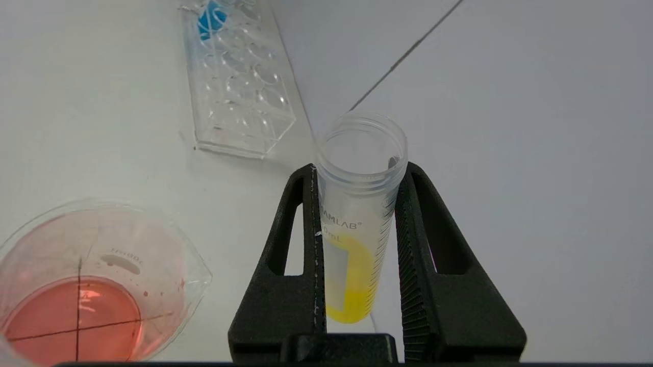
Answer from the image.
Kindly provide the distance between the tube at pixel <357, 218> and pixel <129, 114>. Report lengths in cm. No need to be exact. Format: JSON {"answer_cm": 30}
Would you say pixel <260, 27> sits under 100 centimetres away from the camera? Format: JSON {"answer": true}
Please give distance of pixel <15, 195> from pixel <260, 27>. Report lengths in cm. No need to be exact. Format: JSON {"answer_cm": 44}
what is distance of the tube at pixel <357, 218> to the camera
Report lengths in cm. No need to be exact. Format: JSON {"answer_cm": 10}
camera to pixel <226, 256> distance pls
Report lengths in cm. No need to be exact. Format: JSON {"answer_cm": 30}
